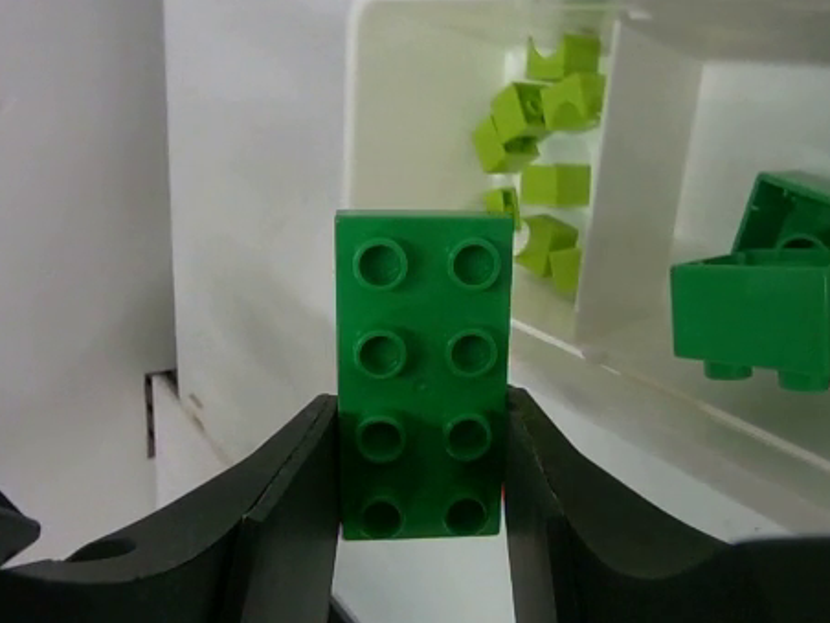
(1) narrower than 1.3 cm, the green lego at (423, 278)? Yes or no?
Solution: no
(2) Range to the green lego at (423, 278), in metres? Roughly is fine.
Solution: 0.13 m
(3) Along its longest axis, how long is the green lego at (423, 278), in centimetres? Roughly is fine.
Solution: 6 cm
